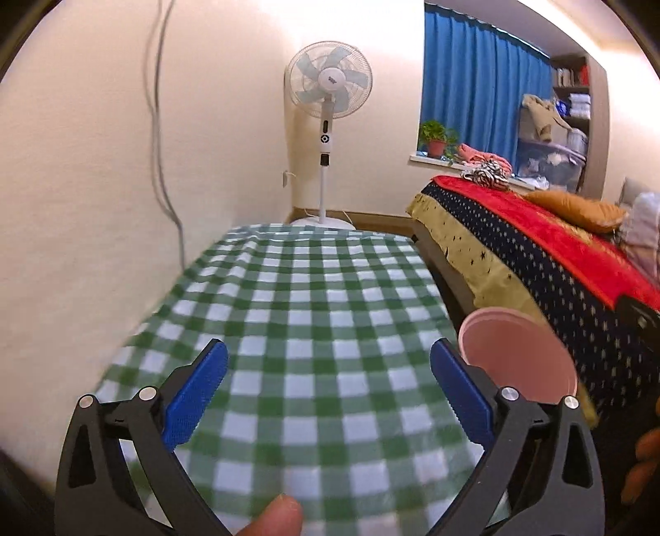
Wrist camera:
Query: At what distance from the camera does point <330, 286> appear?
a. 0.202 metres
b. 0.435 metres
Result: b.
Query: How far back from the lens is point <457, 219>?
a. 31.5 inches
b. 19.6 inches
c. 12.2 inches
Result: a.
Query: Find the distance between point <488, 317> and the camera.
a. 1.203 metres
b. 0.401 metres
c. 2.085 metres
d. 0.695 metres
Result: b.
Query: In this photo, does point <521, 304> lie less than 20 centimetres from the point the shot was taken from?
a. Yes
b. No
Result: b.
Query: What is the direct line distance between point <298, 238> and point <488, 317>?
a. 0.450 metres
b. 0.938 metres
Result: a.
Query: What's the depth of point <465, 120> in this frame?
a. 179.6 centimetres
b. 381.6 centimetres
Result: a.
